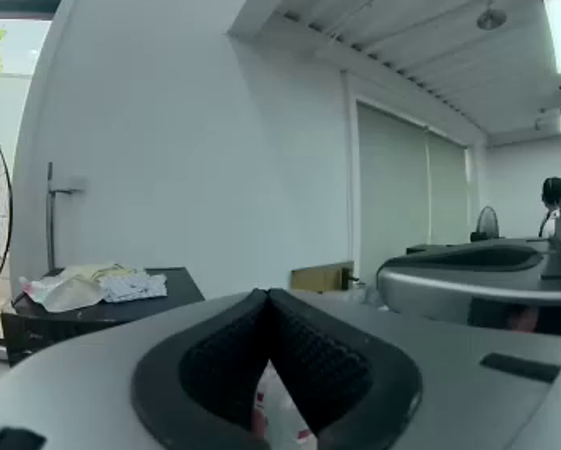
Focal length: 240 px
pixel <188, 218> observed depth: 1.33 m
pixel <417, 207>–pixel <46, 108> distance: 3.67 m
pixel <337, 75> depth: 1.91 m
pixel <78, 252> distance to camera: 1.02 m
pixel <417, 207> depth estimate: 2.93 m
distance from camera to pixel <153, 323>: 0.08 m
